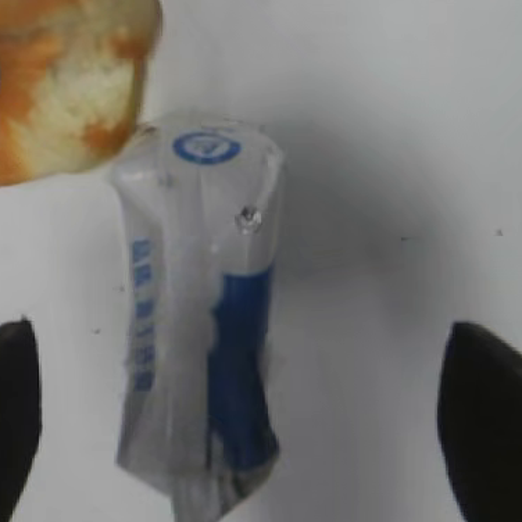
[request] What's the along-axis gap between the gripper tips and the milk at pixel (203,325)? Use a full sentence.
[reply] Counting only the direction the gripper points, the milk at pixel (203,325) is ahead of the jaw tips by 0.014 m.
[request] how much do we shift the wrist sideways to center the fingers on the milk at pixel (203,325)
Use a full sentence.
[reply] Centering the tool tip on the milk at pixel (203,325) calls for a sideways translation of 0.007 m left.
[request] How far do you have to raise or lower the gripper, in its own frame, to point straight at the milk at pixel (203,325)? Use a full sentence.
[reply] Measured in the wrist cam image, the milk at pixel (203,325)'s vertical distance from the end effector's aim line is 0.002 m up.
